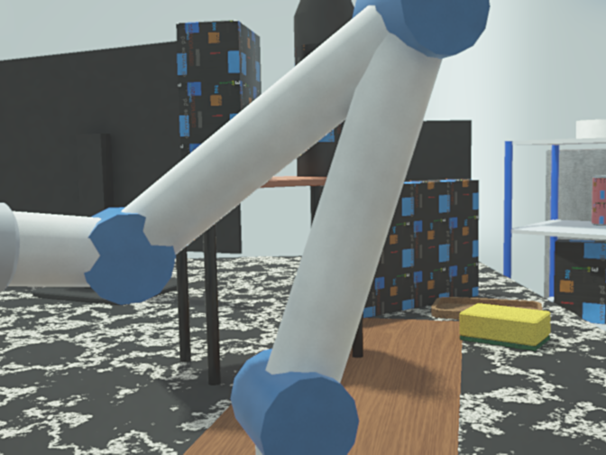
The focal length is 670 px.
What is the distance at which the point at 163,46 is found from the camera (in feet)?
3.610

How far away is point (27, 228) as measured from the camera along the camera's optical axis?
0.351m

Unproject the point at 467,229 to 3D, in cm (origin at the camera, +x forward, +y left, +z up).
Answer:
(108.1, -26.5, -0.4)

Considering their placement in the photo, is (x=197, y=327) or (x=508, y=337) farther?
(x=197, y=327)

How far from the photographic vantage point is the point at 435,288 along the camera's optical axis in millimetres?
1048

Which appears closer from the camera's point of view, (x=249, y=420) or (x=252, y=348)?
(x=249, y=420)

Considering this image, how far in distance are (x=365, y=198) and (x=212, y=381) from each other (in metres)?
0.413

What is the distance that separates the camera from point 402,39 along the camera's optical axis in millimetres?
342

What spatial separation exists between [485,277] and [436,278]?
262 mm

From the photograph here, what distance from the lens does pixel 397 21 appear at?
0.336 m

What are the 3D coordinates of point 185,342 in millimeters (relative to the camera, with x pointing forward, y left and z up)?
(775, 135, -132)

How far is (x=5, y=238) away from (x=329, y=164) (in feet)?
1.554

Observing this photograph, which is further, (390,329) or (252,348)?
(390,329)

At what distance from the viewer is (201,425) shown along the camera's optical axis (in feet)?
1.942

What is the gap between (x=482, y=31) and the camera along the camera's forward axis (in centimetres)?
34.6

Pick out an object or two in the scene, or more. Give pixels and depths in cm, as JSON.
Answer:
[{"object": "sponge", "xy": [505, 326], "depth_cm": 80.8}, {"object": "box", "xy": [215, 77], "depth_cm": 68.1}]

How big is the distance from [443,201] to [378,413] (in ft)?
1.653

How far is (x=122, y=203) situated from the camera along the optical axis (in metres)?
1.170
